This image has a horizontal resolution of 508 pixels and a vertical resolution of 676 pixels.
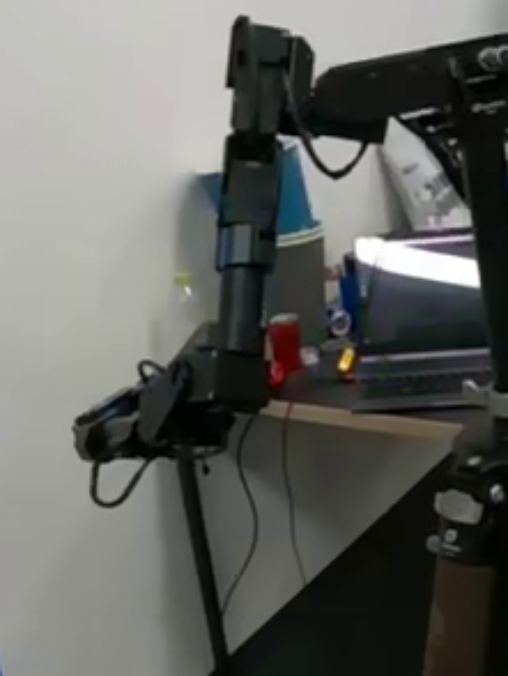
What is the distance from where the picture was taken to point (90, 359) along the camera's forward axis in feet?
5.325

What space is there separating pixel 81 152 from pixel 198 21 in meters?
0.406

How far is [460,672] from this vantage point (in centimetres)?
64.5

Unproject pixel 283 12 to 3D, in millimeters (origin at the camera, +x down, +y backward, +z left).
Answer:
(-701, -2002, -68)

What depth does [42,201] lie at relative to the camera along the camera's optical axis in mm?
1525

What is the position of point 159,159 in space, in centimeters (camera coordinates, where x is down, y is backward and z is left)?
(-32.9, -173.1, 17.2)

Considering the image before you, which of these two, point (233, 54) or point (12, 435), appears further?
point (12, 435)

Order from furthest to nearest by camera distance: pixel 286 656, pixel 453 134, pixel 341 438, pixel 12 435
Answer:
pixel 341 438 > pixel 286 656 > pixel 12 435 > pixel 453 134

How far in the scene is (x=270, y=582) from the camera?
6.839 feet

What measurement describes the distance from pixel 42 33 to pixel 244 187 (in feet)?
3.396

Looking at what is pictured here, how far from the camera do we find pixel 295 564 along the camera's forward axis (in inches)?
85.38

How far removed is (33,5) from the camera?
149.7 cm

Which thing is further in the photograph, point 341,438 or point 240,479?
point 341,438

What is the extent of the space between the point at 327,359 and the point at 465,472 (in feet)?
3.570

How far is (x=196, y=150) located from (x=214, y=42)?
0.223 m

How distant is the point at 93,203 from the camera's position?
1609mm

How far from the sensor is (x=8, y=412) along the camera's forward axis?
4.878ft
